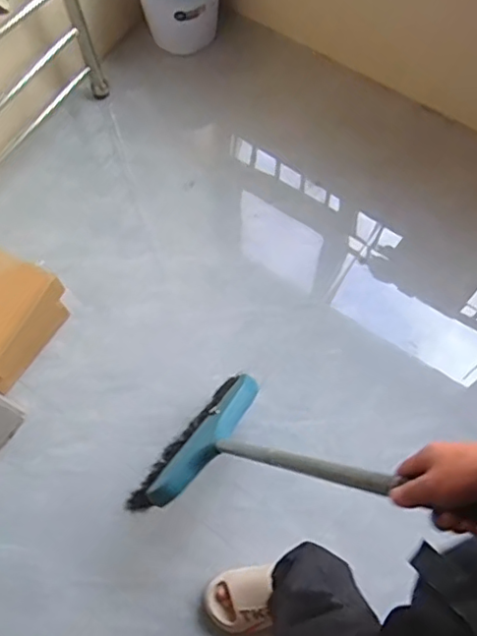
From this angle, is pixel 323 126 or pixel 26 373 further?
pixel 323 126

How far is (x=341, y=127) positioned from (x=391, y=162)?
0.191 m

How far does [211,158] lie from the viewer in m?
2.136

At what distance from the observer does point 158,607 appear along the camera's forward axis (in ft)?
3.907

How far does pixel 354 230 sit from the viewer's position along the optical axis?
221.8 centimetres

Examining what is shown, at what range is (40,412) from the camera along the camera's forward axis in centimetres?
135.9

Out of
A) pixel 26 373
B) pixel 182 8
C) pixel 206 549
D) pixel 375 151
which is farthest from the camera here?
pixel 375 151

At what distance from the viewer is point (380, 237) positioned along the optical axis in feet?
7.198

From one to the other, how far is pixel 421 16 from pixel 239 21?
549 millimetres

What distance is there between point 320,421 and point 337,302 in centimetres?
117.1

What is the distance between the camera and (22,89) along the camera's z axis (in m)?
1.607

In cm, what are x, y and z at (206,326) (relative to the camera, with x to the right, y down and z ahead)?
(-8.0, 2.3, 143.4)

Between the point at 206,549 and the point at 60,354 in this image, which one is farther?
the point at 60,354

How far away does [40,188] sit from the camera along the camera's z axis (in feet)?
5.451

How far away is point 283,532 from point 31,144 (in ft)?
4.184

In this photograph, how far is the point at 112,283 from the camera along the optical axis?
1.532m

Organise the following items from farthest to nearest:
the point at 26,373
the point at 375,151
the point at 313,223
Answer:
the point at 313,223
the point at 375,151
the point at 26,373

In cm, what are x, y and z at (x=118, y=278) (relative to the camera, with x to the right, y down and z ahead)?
(-31.4, -10.2, 153.6)

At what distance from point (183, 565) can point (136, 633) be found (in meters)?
0.162

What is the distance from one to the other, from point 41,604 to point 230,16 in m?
1.617

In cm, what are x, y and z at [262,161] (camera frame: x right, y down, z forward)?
(9.3, -61.9, 235.4)

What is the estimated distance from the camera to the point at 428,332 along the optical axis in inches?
93.35
